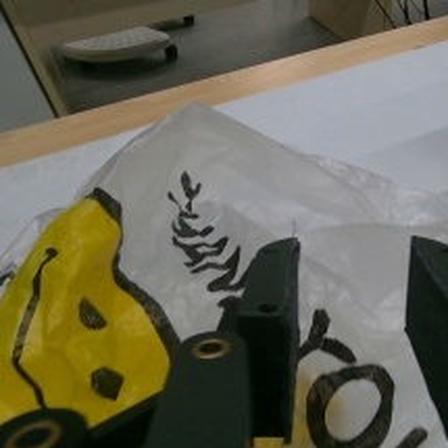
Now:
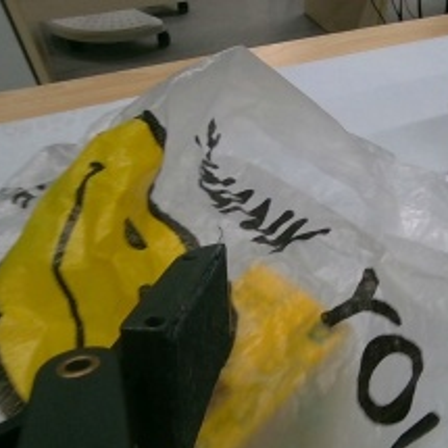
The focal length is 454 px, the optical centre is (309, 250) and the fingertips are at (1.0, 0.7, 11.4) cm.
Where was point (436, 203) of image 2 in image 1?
[442, 224]
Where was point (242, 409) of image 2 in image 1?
out of view
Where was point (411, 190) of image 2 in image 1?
[411, 217]
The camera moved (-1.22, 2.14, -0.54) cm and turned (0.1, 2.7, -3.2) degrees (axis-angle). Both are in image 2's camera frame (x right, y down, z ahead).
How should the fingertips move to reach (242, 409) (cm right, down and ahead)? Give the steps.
Same point in image 1: out of view, so can't triangulate
Estimated depth: about 11.7 cm
Right of the camera = (x - centre x) * depth / focal length = (242 - 309) * 11.7 / 454 = -1.7 cm
Down from the camera = (y - centre y) * depth / focal length = (409 - 250) * 11.7 / 454 = 4.1 cm
Offset = (right, down, depth) - fingertips = (-1.7, 4.1, 11.7) - (1.0, 0.7, 11.4) = (-2.7, 3.4, 0.3) cm
Between the fingers? no
